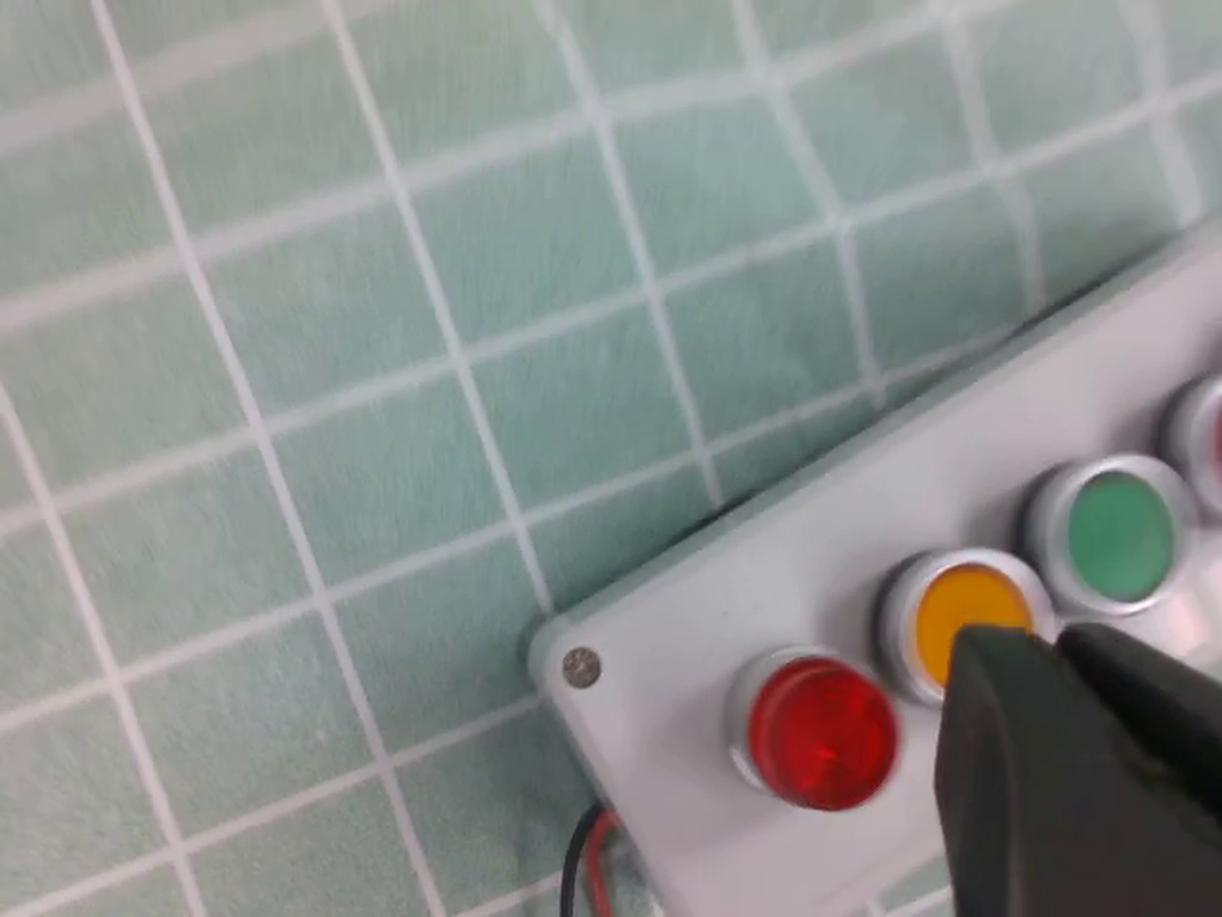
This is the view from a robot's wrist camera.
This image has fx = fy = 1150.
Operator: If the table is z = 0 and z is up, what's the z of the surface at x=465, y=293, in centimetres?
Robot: Around 0.0 cm.
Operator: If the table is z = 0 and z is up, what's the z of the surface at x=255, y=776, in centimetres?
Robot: Around 0.0 cm.
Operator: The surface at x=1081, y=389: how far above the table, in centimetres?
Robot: Around 6.5 cm.
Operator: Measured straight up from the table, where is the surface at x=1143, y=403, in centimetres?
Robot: Around 6.6 cm.
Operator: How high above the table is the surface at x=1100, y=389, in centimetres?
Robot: Around 6.5 cm.
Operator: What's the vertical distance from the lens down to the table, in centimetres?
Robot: Around 27.1 cm.
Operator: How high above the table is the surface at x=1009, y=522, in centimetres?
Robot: Around 6.5 cm.
